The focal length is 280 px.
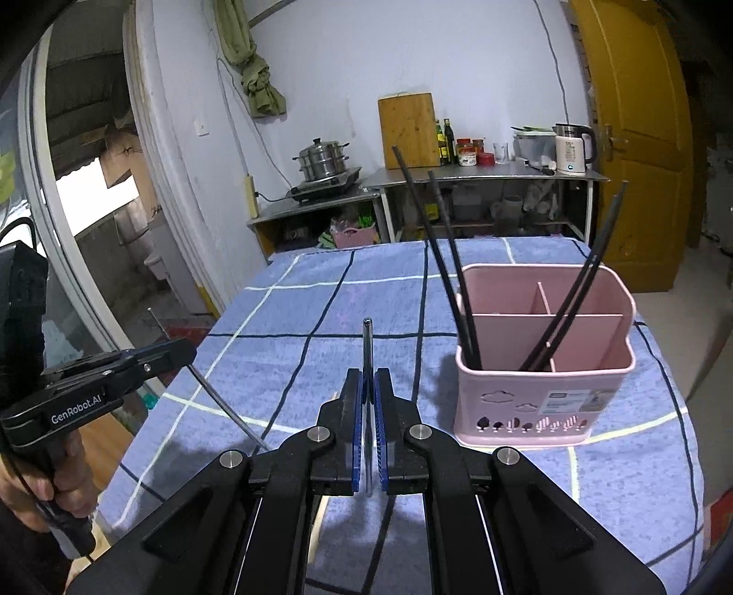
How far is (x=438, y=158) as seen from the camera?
132.8cm

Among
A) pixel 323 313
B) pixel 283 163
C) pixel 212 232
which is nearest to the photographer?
pixel 323 313

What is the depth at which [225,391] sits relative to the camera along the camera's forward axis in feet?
1.189

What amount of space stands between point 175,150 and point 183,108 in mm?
225

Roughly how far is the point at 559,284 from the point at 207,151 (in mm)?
1469

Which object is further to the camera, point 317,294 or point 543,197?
point 543,197

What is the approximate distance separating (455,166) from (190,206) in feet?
4.330

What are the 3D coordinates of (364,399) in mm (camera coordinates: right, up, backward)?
(0, -38, -112)

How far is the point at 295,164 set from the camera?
1611mm

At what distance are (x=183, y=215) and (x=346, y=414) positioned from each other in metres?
1.368

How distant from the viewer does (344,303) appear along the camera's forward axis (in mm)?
476

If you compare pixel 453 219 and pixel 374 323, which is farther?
pixel 453 219

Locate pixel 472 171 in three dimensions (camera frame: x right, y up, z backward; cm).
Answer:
(50.1, 63.5, -113.4)

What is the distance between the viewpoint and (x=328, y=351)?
0.387 metres

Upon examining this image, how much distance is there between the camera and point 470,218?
143.0 cm

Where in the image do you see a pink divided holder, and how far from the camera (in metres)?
(540, 389), 0.165 metres

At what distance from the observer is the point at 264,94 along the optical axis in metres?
1.251

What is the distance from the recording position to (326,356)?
0.381 meters
